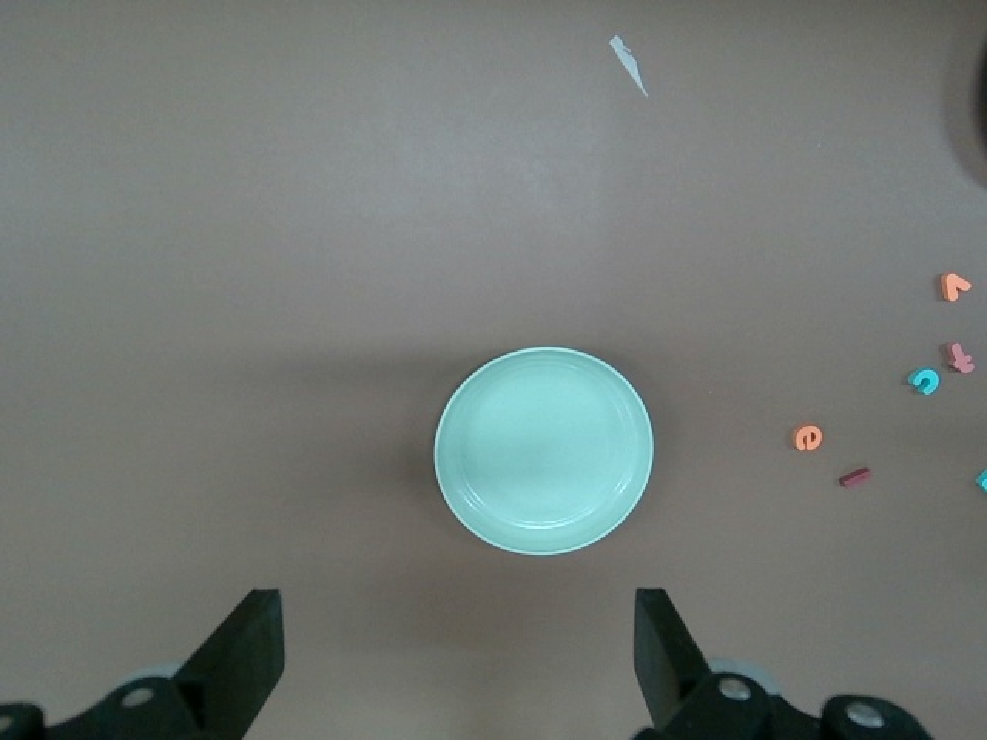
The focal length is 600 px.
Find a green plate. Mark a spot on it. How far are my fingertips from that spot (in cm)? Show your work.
Where the fingertips would meet: at (460, 602), depth: about 16.4 cm
Green plate: at (543, 438), depth: about 55.5 cm
Ahead = object depth - fingertip depth = 55.5 - 16.4 = 39.1 cm
Right of the fingertips: about 5.2 cm
Down from the fingertips: about -0.5 cm
Distance = sqrt(ahead^2 + right^2 + down^2) = sqrt(39.1^2 + 5.2^2 + (-0.5)^2) = 39.4 cm
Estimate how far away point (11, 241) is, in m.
0.501
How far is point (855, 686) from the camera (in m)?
0.634
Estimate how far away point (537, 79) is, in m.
0.497
